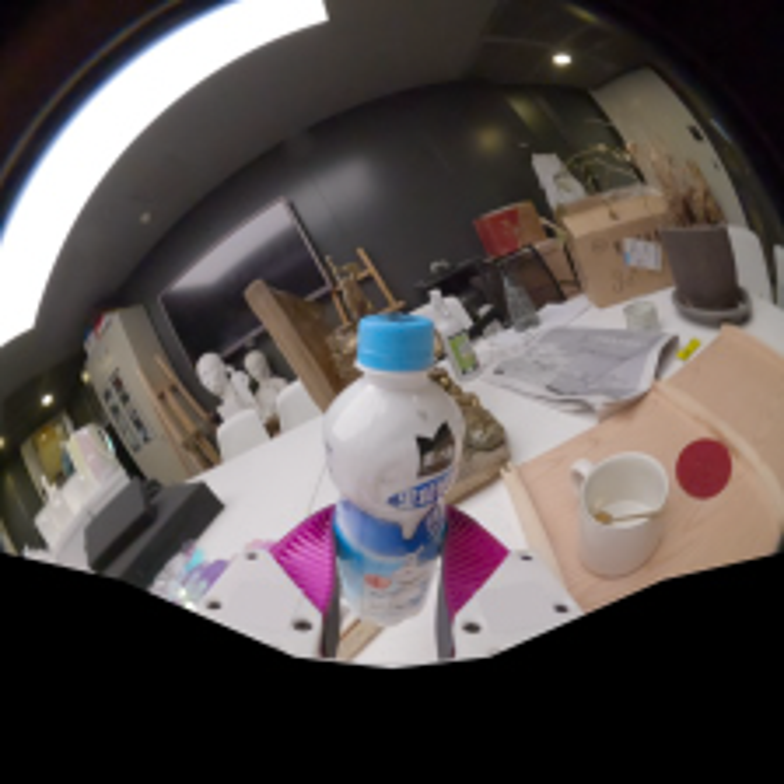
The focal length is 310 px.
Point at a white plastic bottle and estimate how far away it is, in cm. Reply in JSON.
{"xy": [393, 456], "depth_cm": 8.9}
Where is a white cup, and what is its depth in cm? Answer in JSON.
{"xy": [621, 509], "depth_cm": 22.1}
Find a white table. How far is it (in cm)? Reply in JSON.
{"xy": [488, 516], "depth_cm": 33.8}
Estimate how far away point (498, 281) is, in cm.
200.6
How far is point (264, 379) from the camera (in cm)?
227.8
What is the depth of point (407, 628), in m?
0.241
